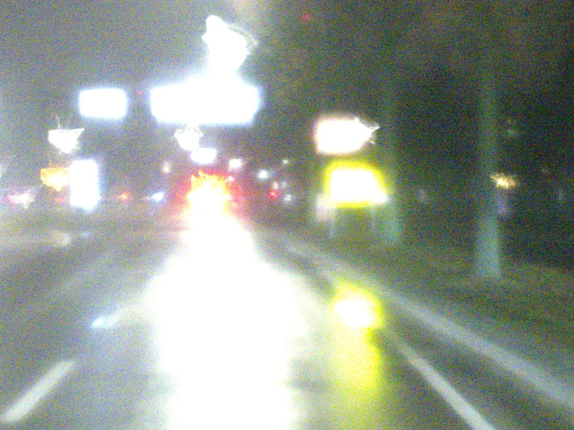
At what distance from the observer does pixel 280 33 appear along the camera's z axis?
2892 inches

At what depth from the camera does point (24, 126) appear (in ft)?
239

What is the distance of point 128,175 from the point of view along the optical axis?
2898 inches

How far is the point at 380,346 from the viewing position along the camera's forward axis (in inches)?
1331

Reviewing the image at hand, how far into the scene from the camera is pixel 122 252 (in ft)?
242

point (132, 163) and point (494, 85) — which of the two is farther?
point (132, 163)

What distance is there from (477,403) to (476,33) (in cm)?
1006

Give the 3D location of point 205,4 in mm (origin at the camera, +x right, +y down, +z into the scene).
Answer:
(-4239, -10844, 73103)

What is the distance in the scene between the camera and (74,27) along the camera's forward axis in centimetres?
7278

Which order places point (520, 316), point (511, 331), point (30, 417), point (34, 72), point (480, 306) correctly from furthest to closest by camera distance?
point (34, 72) → point (480, 306) → point (520, 316) → point (511, 331) → point (30, 417)

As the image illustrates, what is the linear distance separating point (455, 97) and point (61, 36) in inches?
1677

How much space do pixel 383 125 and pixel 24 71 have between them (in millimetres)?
41857

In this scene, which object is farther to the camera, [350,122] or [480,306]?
[350,122]

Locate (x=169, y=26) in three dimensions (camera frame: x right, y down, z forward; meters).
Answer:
(-6.07, -9.73, 73.18)

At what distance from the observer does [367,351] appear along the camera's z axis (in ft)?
115

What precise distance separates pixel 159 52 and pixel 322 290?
136ft

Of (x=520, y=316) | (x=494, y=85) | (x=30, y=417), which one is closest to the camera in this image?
(x=30, y=417)

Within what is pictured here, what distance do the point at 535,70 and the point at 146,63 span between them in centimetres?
5602

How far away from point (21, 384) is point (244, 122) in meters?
63.4

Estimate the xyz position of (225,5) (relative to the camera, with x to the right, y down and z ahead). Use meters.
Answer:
(-3.16, -10.77, 73.18)

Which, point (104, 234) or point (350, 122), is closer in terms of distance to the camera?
point (350, 122)

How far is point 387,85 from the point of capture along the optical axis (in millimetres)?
33816

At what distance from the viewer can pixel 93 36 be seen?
7289 cm
